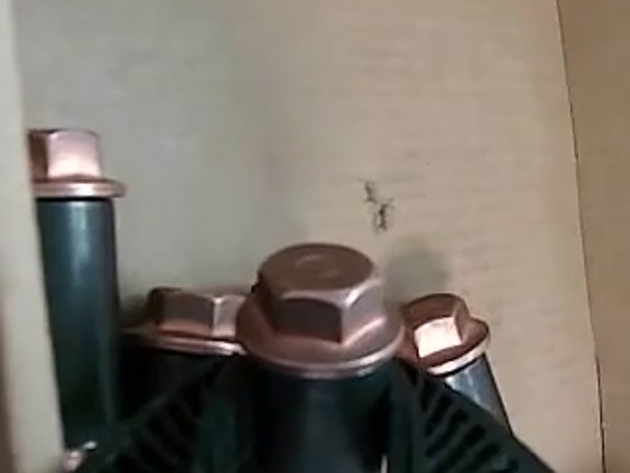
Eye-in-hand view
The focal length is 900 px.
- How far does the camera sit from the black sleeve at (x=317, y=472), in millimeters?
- The depth is 122 millimeters.
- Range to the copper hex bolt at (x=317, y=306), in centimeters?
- Around 11.6 centimeters.
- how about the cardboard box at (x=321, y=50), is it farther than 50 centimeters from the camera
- No.
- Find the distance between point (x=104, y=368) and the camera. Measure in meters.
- Around 0.147 meters.
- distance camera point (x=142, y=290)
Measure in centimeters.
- 17.0 centimeters.
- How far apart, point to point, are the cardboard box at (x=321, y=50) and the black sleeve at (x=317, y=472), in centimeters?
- Just about 10.4 centimeters.
